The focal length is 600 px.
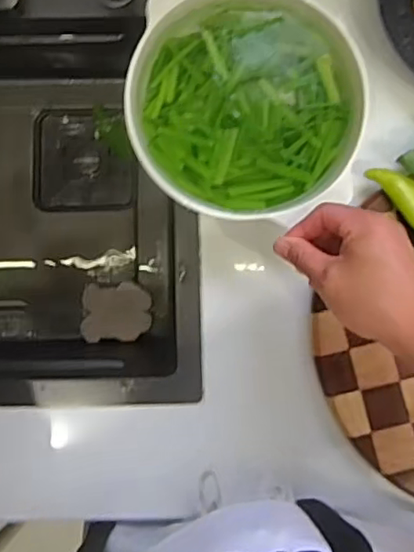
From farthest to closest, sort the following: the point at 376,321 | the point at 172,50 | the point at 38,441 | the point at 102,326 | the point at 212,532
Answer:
the point at 102,326, the point at 38,441, the point at 172,50, the point at 212,532, the point at 376,321

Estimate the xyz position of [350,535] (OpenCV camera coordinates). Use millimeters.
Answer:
(101, 180, 475)

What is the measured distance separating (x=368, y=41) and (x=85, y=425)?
46.8 cm

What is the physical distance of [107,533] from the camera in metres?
0.590

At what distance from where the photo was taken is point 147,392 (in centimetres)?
60.4

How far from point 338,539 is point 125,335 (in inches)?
14.91

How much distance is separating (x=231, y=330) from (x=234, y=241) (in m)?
0.084

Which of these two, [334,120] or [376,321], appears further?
[334,120]

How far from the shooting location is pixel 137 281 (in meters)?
0.787

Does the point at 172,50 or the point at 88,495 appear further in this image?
the point at 88,495

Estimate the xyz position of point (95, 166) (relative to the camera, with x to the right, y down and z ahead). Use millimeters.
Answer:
(-151, -148, 796)

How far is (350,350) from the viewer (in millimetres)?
575

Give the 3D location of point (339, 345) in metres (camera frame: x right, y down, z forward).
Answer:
(0.121, 0.060, 0.575)

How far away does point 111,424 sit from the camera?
608 mm

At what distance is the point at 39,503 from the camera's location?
0.610 meters

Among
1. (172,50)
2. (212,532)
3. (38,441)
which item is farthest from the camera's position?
(38,441)

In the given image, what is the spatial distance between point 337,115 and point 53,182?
0.411 metres

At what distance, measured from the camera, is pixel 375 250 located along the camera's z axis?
0.429 meters

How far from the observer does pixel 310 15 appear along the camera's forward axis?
1.684 feet

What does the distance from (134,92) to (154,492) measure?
0.369 metres

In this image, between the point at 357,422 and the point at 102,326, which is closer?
the point at 357,422

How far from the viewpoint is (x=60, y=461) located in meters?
0.611

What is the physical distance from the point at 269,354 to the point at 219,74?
0.878 ft
